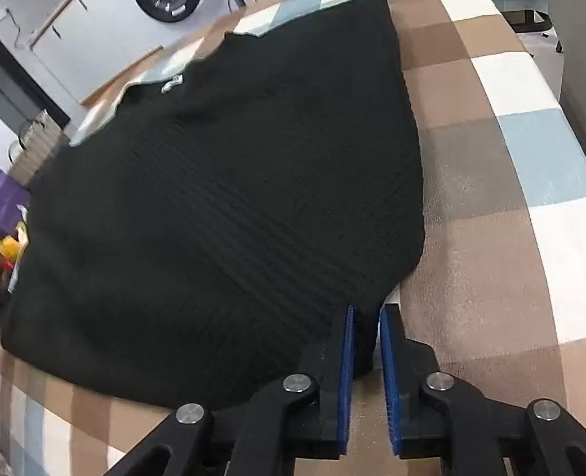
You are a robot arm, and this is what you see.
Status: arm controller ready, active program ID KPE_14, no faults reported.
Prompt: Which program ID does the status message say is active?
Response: KPE_14

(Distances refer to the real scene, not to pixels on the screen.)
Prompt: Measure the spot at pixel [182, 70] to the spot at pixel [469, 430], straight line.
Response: 506 millimetres.

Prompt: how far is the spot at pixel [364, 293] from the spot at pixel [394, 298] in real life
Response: 15 millimetres.

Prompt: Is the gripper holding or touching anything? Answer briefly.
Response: It seems to be touching the edge of the dark fabric

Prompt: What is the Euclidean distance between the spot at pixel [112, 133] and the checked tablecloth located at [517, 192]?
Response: 474 millimetres.

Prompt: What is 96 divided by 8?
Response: 12

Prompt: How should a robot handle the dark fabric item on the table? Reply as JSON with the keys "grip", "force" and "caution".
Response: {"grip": "pinch a single edge or corner between the fingers", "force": "gentle", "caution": "avoid catching the tablecloth underneath"}

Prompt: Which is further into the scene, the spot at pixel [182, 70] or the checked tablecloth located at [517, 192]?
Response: The spot at pixel [182, 70].

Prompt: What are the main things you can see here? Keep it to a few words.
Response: Dark cloth, checked tablecloth, gripper fingers

